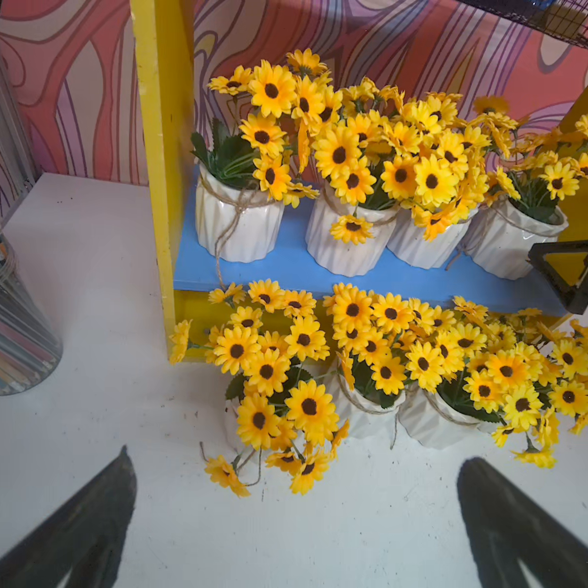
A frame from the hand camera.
Q: Could you work out the full three-part move from my fingertips to the twine at pixel 241,205?
A: Looks like 4.7 cm left, 1.8 cm up and 23.3 cm forward.
Q: What is the separation between the fingertips and the sunflower at pixel 271,88?
A: approx 23.8 cm
Q: What's the horizontal offset of the outer pot at pixel 251,241 from the tool tip in this view?
A: 4.3 cm left, more or less.
Q: Is the blue board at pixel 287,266 less than 20 cm from the gripper's fingertips?
A: No
Q: Quick check: fingertips to the outer pot at pixel 251,241, along the approach axis, how far?
A: Approximately 25.0 cm.
